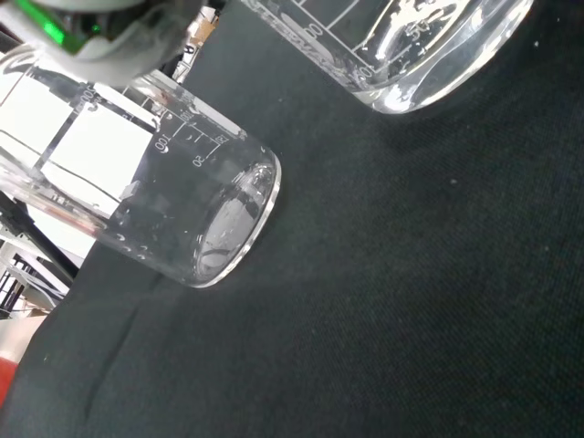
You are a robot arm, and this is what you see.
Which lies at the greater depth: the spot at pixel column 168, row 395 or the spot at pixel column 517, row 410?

spot at pixel column 168, row 395

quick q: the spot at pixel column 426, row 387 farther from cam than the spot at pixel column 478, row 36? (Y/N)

N

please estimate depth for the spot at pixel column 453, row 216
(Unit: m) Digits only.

0.121

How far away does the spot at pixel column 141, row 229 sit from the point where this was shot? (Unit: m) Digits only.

0.195

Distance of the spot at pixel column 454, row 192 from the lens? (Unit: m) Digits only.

0.125

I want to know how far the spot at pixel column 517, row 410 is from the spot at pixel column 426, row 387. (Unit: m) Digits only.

0.019

